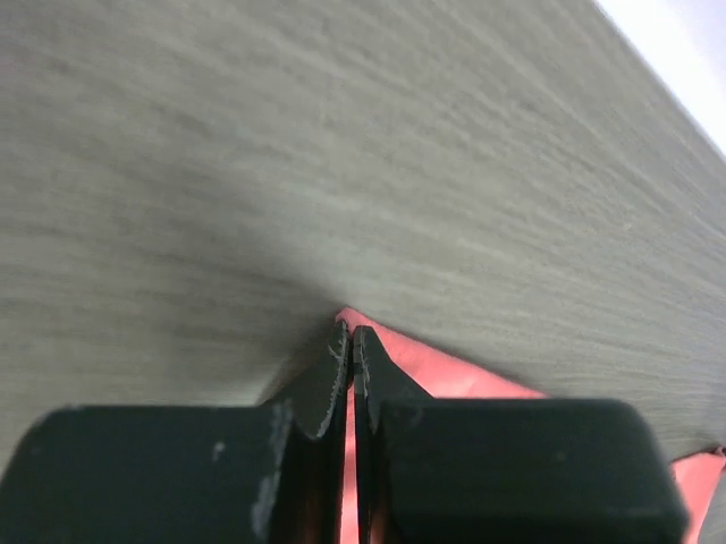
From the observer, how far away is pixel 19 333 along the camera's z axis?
0.10 m

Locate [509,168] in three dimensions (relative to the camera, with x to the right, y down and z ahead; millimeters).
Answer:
(58, -43, 178)

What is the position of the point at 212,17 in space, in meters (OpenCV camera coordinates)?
(-0.037, -0.063, 0.108)

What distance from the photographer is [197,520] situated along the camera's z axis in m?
0.03

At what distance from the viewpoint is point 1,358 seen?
0.10 m

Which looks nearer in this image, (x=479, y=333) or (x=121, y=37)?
(x=121, y=37)

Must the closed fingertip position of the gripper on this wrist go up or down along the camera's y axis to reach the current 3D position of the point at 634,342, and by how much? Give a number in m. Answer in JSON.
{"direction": "down", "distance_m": 0.025}

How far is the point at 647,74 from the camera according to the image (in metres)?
0.21

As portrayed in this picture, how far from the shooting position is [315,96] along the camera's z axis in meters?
0.13

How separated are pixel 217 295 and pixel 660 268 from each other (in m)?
0.27

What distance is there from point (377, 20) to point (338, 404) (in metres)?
0.11

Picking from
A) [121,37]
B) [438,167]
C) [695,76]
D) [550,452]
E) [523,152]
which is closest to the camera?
[550,452]

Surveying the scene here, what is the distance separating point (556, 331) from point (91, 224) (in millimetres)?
208

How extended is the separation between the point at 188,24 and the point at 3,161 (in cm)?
5.1

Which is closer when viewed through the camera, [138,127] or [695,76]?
[138,127]

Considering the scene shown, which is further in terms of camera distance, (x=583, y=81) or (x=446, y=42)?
(x=583, y=81)

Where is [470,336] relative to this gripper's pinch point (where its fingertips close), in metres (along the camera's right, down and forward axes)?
(0.049, 0.008, 0.041)

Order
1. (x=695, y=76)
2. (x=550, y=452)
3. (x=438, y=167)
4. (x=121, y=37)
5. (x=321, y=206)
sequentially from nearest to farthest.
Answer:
(x=550, y=452), (x=121, y=37), (x=321, y=206), (x=438, y=167), (x=695, y=76)

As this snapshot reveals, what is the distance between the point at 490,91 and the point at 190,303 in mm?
127

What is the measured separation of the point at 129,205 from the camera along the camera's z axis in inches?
4.28

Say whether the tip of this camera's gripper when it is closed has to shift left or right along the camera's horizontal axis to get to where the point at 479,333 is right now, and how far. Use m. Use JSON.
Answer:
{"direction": "right", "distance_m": 0.053}

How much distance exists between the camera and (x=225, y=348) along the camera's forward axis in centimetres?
13.2

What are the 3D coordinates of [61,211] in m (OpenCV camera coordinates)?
(-0.070, -0.015, 0.101)

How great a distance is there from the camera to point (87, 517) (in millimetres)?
29

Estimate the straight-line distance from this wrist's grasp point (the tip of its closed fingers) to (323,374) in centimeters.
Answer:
5.5

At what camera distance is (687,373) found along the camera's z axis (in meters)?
0.35

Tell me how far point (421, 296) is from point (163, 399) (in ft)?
0.31
